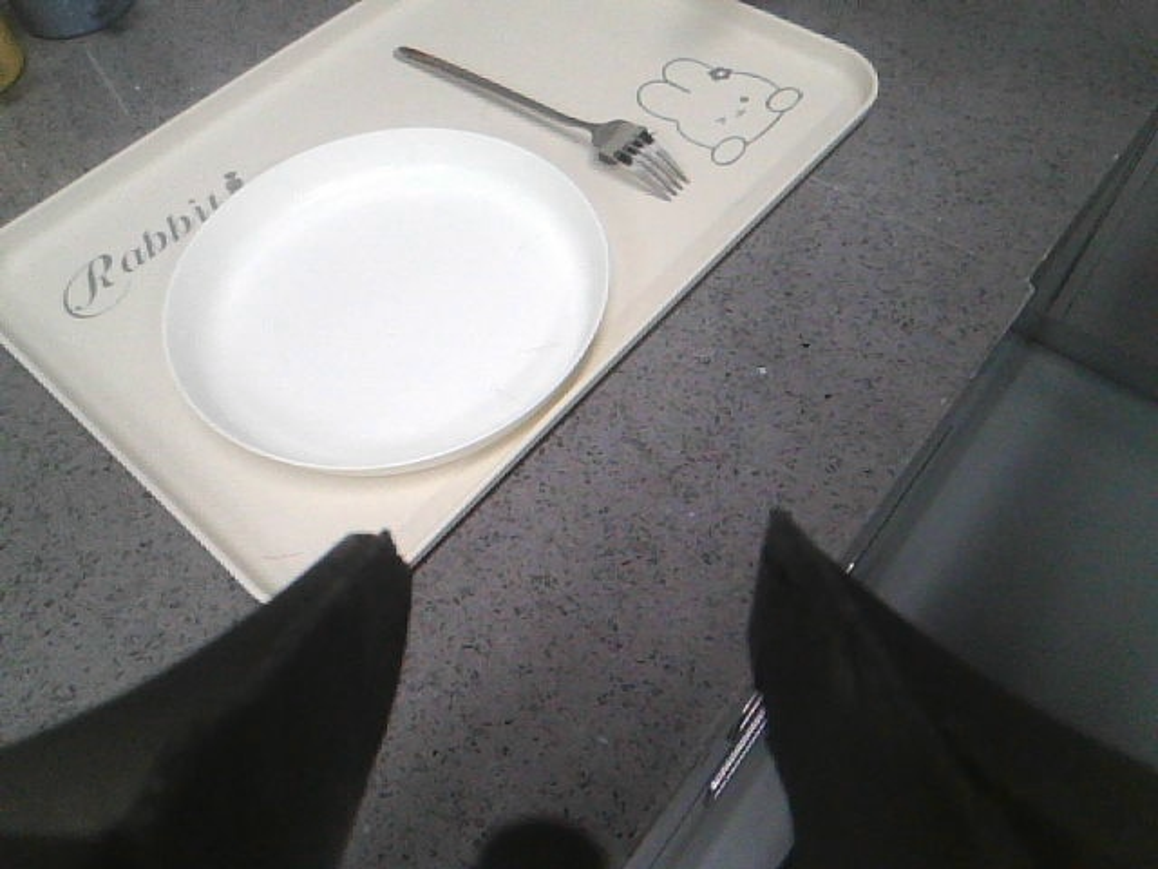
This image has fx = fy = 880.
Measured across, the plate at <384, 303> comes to 7.2 inches.
